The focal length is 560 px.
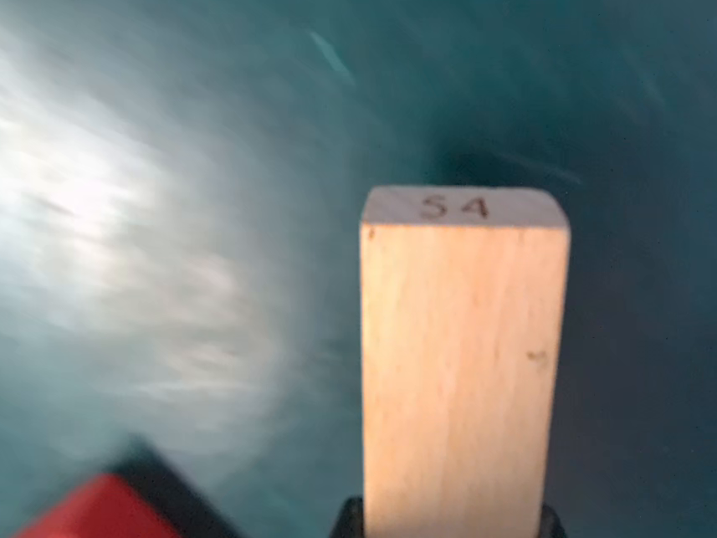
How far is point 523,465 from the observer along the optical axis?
0.074 m

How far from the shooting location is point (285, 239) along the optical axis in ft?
0.311

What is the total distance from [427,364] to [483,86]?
0.040 m

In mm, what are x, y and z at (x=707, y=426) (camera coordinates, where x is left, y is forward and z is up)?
(-65, 99, -27)

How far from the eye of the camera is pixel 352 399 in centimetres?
10.4

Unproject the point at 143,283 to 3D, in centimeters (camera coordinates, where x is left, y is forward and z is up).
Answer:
(3.6, 10.0, -0.2)

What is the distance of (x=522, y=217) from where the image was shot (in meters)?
0.066

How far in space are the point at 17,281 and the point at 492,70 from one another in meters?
0.085

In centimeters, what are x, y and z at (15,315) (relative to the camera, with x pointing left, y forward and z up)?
(5.8, 10.4, -0.7)

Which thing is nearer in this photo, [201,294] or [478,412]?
[478,412]

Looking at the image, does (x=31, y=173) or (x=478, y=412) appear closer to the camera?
(x=478, y=412)

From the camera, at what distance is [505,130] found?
0.279ft

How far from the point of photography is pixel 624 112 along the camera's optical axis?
82mm

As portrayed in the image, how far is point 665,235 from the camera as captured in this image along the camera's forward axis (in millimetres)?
88

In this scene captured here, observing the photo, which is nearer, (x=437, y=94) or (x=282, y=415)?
(x=437, y=94)

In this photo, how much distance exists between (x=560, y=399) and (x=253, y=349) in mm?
56

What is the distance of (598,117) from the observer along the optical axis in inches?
3.27

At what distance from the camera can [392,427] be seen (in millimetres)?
75

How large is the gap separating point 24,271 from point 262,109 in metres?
0.049

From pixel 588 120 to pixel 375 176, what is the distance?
0.113 feet

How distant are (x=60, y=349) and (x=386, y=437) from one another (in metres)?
0.064
